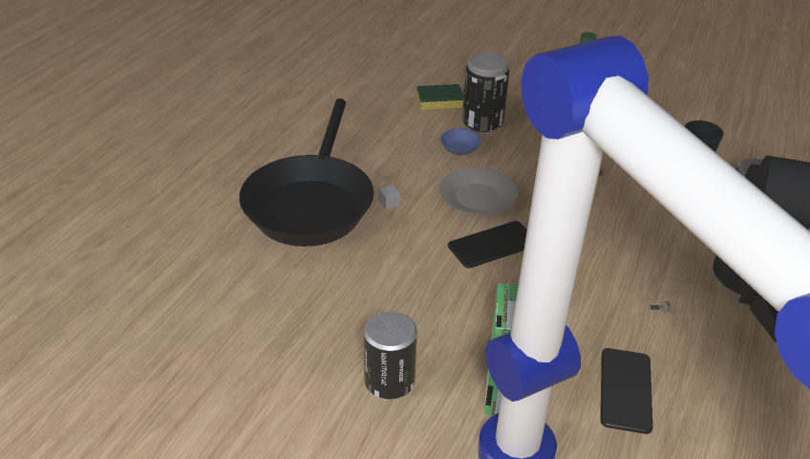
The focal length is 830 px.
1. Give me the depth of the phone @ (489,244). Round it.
1.4 metres.
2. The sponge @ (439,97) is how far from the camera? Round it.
1.8 metres.
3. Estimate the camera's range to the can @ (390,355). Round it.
1.1 metres.
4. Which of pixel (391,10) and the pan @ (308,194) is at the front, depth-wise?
The pan @ (308,194).
